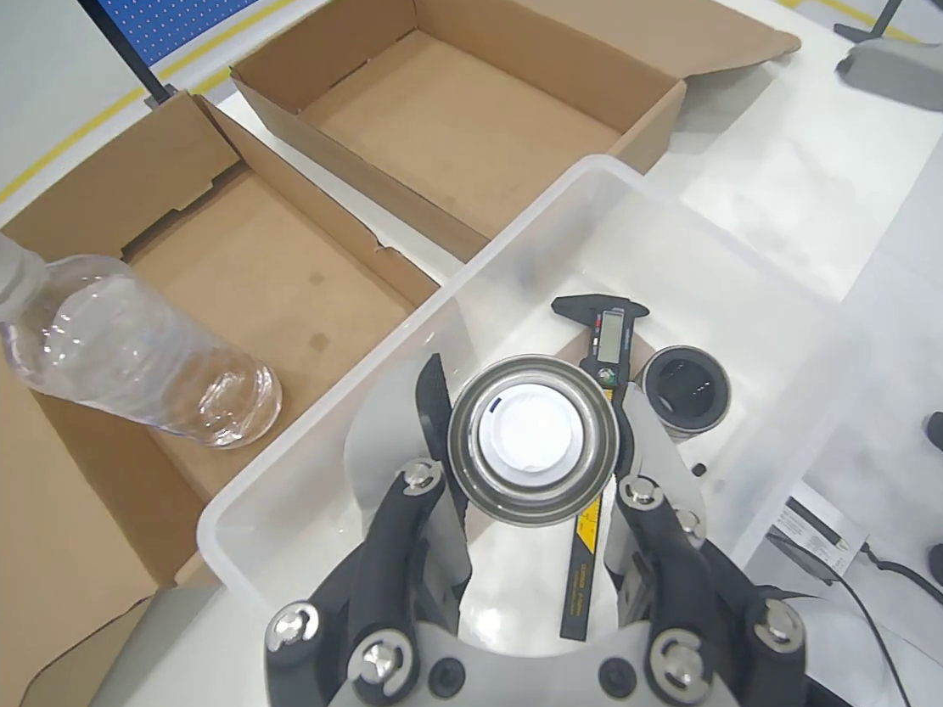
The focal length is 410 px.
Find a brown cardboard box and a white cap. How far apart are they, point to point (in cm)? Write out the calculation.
Brown cardboard box: at (462, 75), depth ≈ 40.5 cm
White cap: at (530, 429), depth ≈ 10.9 cm
Gap across the image ≈ 34.2 cm
Depth gap = 40.5 - 10.9 = 29.6 cm
Distance = √(gap across the image² + depth gap²) = √(34.2² + 29.6²) = 45.2 cm
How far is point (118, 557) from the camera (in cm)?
19.8
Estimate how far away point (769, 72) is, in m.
0.413
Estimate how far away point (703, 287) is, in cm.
26.5
